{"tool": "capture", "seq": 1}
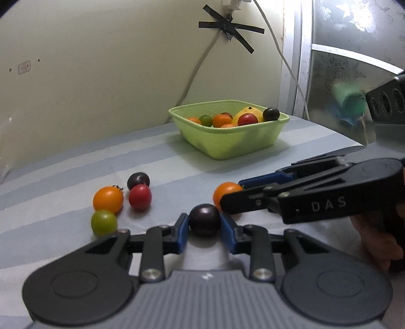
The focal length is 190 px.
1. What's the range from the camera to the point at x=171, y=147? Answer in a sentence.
The point at x=171, y=147 lies at roughly 31.4 centimetres from the camera.
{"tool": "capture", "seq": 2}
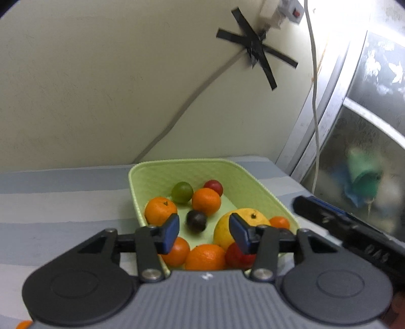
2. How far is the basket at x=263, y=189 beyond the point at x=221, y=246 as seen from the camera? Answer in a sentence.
Subtracting the depth of the point at x=221, y=246 from that of the basket at x=263, y=189 gives 7.8 centimetres.
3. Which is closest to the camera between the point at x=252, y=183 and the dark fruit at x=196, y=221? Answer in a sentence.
Of the dark fruit at x=196, y=221 and the point at x=252, y=183, the one nearer the lens is the dark fruit at x=196, y=221.
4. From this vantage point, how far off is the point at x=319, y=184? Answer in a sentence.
The camera sees the point at x=319, y=184 at a depth of 51.7 centimetres.
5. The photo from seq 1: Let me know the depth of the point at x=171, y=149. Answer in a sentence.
The point at x=171, y=149 appears at a camera distance of 30.3 centimetres.
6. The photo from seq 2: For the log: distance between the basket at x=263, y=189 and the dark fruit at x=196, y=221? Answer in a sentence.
In the real scene, the basket at x=263, y=189 and the dark fruit at x=196, y=221 are separated by 10.7 centimetres, point to point.
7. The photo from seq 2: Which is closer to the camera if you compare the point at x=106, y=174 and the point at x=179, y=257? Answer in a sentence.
Depth-wise, of the point at x=106, y=174 and the point at x=179, y=257, the nearer is the point at x=179, y=257.
